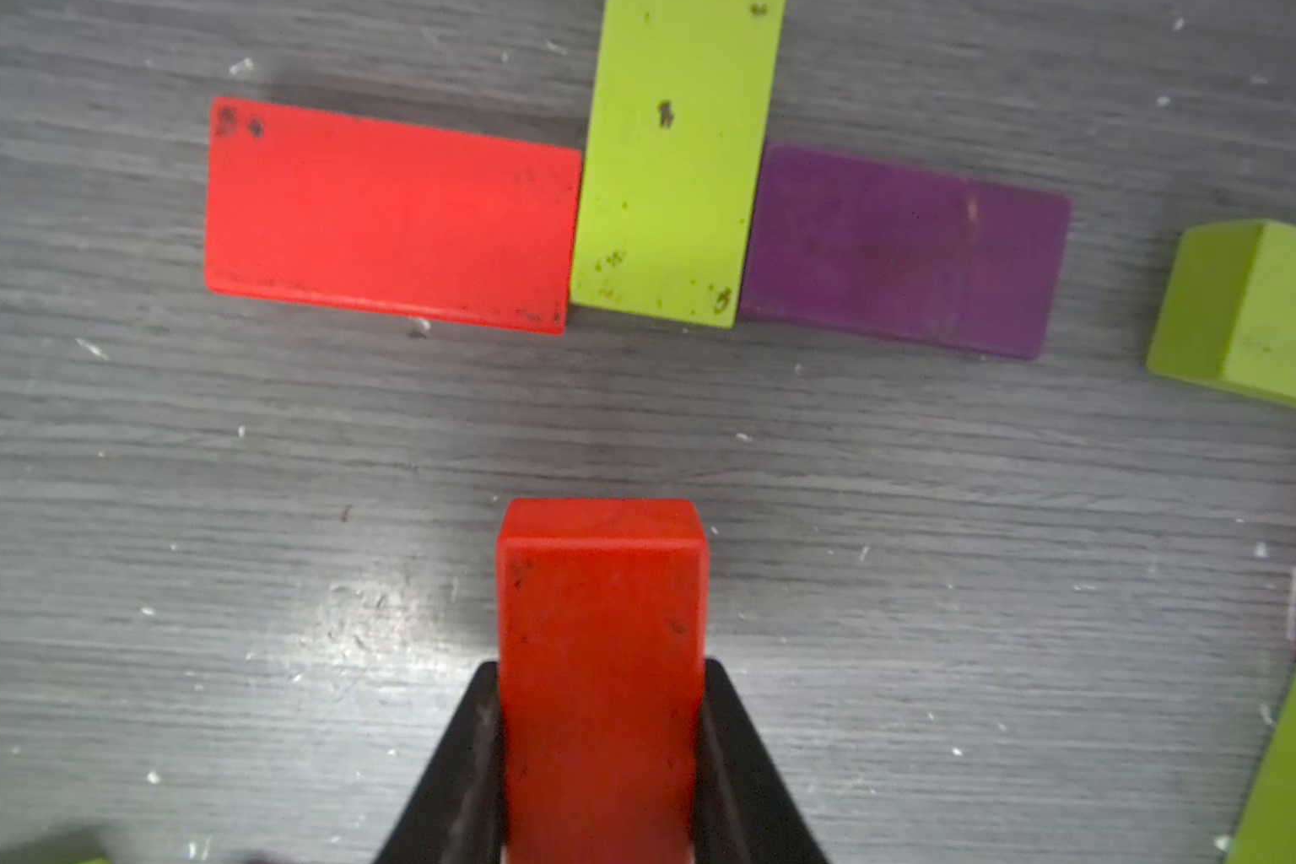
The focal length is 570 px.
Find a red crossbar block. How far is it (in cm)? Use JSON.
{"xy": [598, 565], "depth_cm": 7.8}
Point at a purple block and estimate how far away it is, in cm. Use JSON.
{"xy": [891, 252], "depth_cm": 10.0}
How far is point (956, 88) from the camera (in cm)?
11.0
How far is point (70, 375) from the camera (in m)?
0.106
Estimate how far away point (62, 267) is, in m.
0.104
